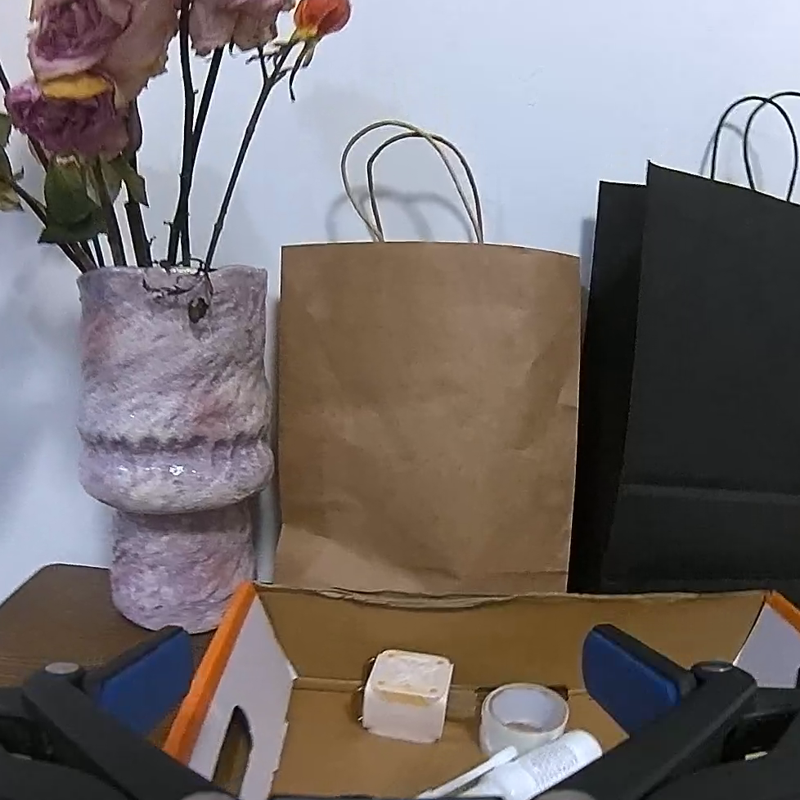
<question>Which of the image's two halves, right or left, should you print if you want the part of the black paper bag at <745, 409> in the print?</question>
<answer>Right.</answer>
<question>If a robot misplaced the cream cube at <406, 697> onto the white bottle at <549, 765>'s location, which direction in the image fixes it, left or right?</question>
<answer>Left.</answer>
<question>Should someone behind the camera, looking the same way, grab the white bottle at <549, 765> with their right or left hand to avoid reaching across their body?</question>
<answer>Right.</answer>
